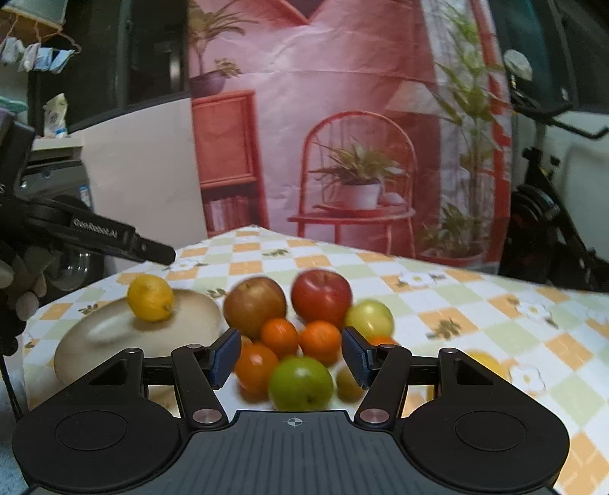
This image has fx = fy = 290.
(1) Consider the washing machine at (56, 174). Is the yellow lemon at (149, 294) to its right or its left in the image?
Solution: Right
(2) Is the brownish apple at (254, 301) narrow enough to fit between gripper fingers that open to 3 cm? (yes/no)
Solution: No
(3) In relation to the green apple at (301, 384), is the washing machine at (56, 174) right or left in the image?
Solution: Left
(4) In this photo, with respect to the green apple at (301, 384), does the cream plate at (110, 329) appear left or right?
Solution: Left
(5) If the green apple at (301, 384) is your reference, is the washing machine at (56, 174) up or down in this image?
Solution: Up
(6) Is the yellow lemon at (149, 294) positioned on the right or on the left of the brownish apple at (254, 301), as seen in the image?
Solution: Left
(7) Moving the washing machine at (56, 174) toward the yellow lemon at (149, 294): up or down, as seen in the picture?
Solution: Down
